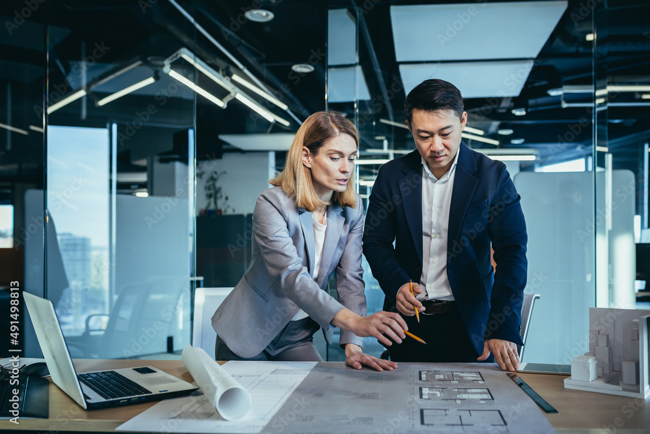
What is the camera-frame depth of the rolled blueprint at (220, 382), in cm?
111.8
